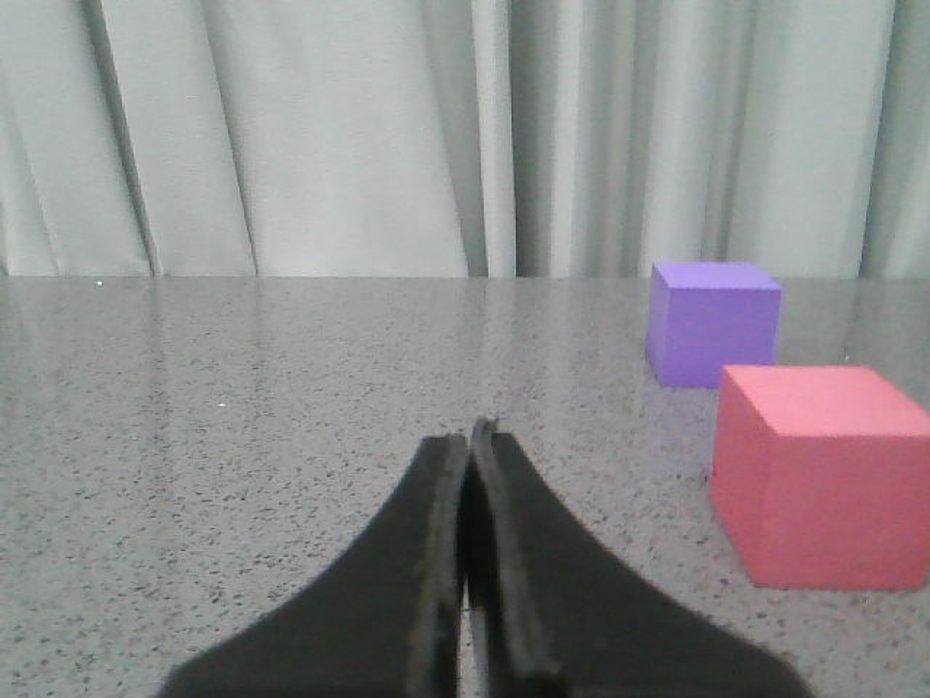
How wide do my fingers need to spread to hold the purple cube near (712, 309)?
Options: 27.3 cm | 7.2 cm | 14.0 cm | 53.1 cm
7.2 cm
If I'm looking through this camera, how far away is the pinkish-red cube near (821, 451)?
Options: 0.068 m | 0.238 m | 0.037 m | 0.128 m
0.238 m
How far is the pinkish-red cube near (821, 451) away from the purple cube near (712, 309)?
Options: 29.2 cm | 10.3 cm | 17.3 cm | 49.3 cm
17.3 cm
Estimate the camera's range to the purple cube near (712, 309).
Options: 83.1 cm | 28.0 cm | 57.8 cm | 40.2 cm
40.2 cm
